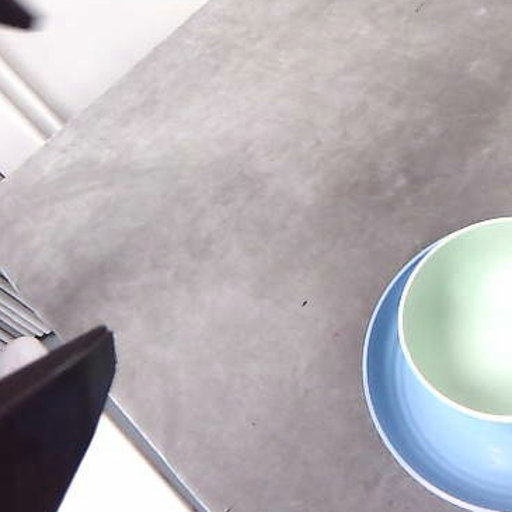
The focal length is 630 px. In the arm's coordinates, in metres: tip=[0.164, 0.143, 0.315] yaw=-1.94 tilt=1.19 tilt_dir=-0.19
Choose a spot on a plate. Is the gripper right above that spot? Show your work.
Plate: pixel (504, 476)
Where the gripper would land: below the image
Error right in the image: about -0.018 m
Error up in the image: about 0.079 m
Image right, in the arm's axes = (cos(yaw), sin(yaw)) = (cos(-1.94), sin(-1.94)) = (-0.361, -0.933)
Image up, in the arm's axes = (-sin(yaw), cos(yaw)) = (0.933, -0.361)
Move = error right * image right + error up * image up = -0.018 * (-0.361, -0.933) + 0.079 * (0.933, -0.361) = (0.080, -0.012) m
New position = tip + move = (0.164, 0.143) + (0.080, -0.012) = (0.244, 0.131) m
Length of the move = sqrt(0.080^2 + (-0.012)^2) = 0.081 m
Lined up (within 0.02 m)? 0.081 >= 0.02, so no
